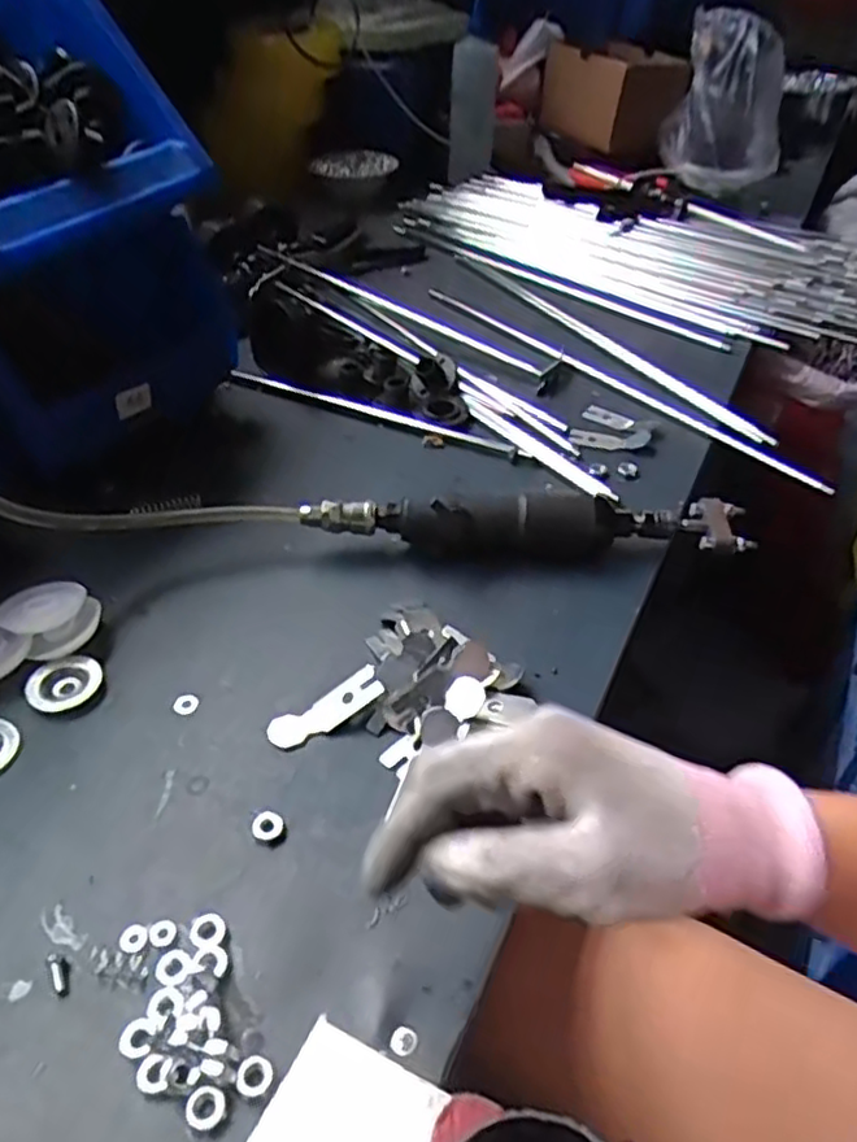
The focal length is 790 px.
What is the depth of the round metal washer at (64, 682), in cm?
43.9
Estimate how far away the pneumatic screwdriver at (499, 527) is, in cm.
51.8
